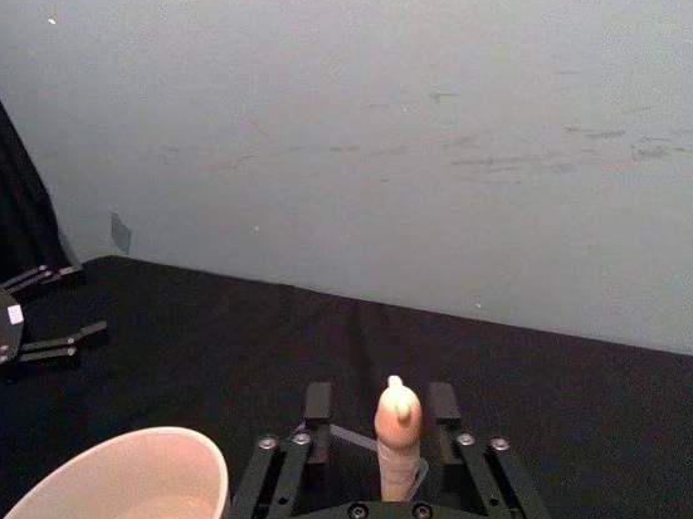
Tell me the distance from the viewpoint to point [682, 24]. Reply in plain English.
Around 0.299 m.
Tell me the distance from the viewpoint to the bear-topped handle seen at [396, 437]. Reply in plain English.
Around 0.164 m.
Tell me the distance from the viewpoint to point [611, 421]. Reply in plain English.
Around 0.343 m.
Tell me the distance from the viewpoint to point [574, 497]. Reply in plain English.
Around 0.303 m.
